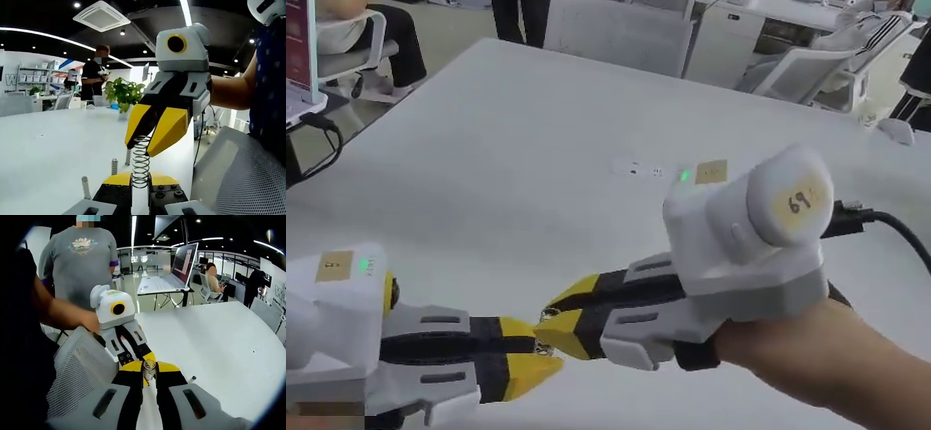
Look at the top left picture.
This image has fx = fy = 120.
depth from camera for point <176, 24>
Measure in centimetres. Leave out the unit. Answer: 266.0
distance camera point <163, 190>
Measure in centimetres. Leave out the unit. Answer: 7.2
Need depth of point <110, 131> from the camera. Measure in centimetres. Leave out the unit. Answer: 62.4
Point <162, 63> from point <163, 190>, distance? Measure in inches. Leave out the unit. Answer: 6.4
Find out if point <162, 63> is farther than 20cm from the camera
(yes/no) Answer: No
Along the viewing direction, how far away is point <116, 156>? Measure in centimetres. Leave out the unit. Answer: 36.5
